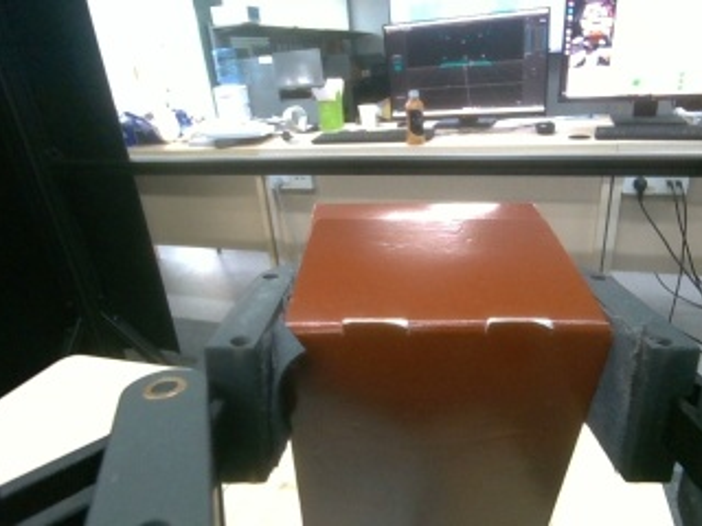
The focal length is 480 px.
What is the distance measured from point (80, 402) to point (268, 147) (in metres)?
1.220

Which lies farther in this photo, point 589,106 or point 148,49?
point 148,49

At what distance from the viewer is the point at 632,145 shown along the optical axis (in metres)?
1.284

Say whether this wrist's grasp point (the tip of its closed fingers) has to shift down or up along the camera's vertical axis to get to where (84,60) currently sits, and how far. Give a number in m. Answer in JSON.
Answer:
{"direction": "up", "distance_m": 0.535}

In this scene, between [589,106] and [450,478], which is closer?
[450,478]

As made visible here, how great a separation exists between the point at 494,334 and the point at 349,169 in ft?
3.716

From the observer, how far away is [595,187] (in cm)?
140.4

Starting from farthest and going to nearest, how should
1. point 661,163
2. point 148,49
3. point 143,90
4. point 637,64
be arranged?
point 148,49, point 143,90, point 637,64, point 661,163

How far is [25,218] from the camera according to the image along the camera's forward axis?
1.442 meters

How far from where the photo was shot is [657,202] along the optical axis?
1327 mm

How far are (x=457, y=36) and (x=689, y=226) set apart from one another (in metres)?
0.996

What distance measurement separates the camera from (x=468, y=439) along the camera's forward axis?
8.4cm

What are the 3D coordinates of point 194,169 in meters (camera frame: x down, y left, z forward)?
(-0.250, 0.416, 1.310)

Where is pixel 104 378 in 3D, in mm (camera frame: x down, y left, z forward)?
(160, 341, 686)

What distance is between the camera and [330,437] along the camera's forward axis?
0.085 m

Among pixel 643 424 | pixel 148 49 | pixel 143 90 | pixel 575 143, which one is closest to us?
pixel 643 424

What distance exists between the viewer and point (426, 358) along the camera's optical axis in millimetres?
76

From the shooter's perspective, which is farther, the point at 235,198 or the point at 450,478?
the point at 235,198

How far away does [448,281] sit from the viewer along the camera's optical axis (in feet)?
0.269

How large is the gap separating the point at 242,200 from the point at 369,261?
179.9 centimetres

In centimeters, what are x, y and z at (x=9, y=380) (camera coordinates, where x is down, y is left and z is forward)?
(34.4, 99.6, 146.6)

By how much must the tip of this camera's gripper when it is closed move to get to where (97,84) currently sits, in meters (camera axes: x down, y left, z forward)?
(-0.480, 0.684, 1.197)

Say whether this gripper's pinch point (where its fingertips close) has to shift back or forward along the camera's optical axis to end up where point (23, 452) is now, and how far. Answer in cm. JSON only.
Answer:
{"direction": "forward", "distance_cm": 45.5}

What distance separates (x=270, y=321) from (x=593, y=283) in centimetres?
5.8

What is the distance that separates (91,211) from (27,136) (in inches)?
9.75

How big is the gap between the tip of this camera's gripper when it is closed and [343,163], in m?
1.098

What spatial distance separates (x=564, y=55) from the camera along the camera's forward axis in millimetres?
1543
